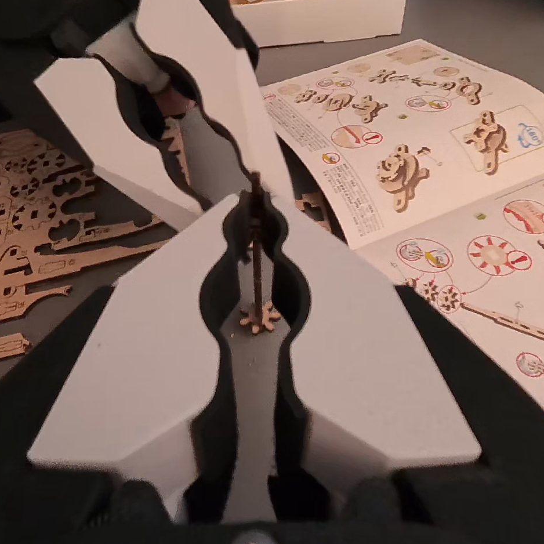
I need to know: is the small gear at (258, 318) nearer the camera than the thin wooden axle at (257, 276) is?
Nope.
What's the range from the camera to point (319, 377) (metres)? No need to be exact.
0.08 m.
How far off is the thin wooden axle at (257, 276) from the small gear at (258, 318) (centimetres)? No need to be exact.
3 cm.
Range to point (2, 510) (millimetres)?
60 mm.
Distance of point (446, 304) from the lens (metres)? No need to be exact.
0.20 m.
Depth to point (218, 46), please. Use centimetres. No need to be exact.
16 cm.
